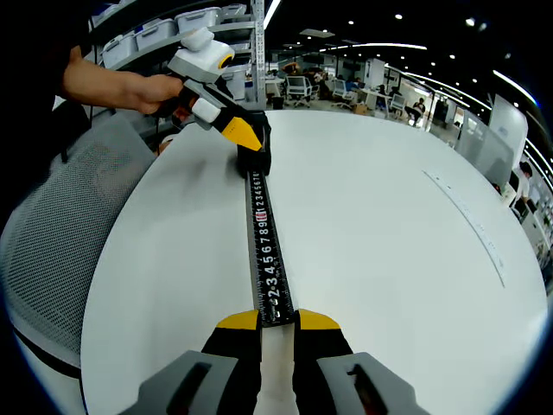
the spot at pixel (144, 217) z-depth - 19.6 centimeters
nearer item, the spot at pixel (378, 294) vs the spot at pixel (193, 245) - the spot at pixel (378, 294)
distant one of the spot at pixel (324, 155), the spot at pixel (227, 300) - the spot at pixel (324, 155)
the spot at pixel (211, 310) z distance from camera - 12.3 centimeters
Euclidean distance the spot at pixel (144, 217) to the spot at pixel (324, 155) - 29.1 centimeters
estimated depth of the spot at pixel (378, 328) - 11.0 centimeters
